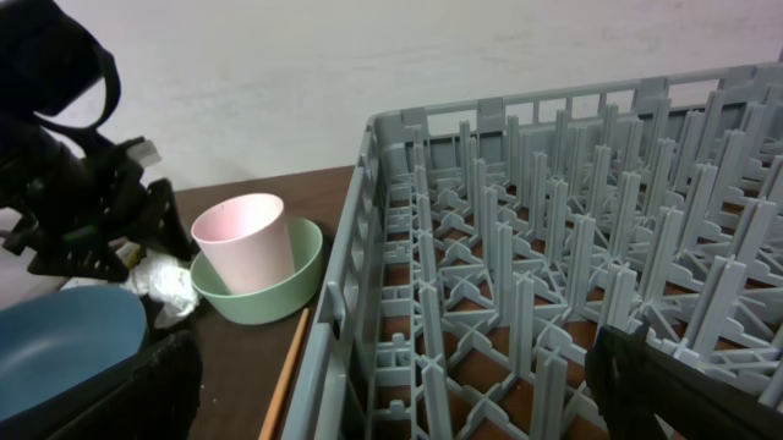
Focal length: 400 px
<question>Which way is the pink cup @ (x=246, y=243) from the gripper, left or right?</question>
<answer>left</answer>
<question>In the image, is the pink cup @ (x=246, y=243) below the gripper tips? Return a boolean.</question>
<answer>false</answer>
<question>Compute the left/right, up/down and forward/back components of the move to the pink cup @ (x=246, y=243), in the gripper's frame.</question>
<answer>left 0.108m, down 0.071m and forward 0.192m</answer>
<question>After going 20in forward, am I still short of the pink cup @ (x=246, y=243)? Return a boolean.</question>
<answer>false</answer>
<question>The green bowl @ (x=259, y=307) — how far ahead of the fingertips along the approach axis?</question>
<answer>0.186m</answer>
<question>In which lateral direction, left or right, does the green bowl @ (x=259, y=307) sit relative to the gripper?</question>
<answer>left</answer>
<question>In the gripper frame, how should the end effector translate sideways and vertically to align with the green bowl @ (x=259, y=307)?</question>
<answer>left 0.103m and down 0.125m</answer>
